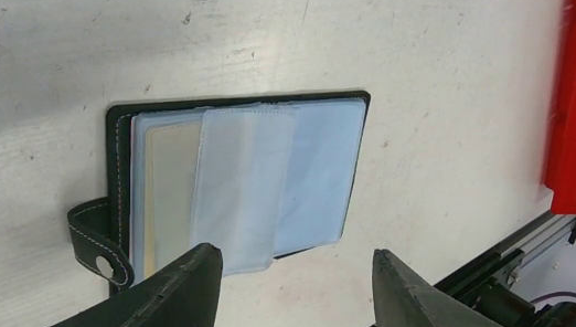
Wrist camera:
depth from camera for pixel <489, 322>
Around 3.3 in.

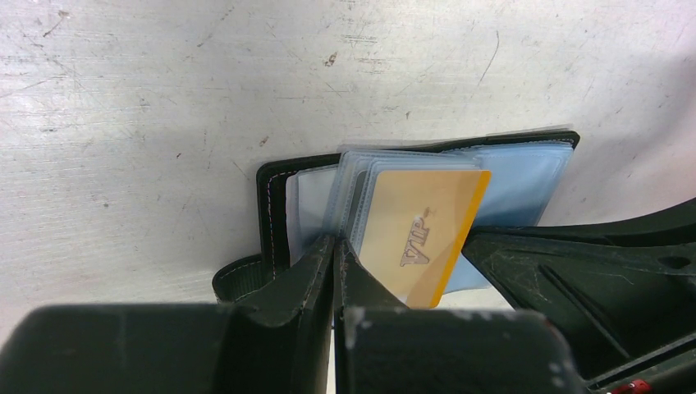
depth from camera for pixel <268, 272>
Around 5.7 in.

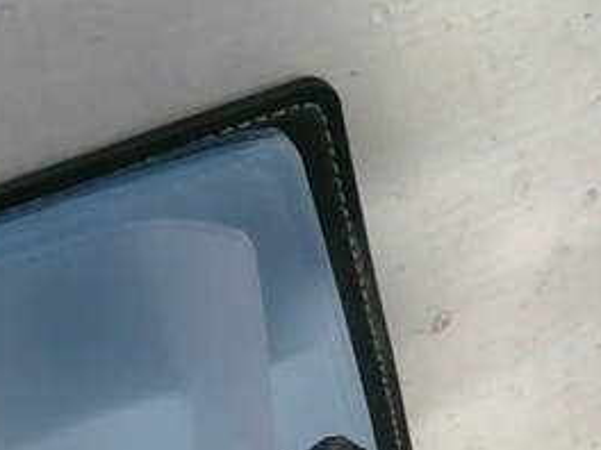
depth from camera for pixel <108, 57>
Around 6.1 in.

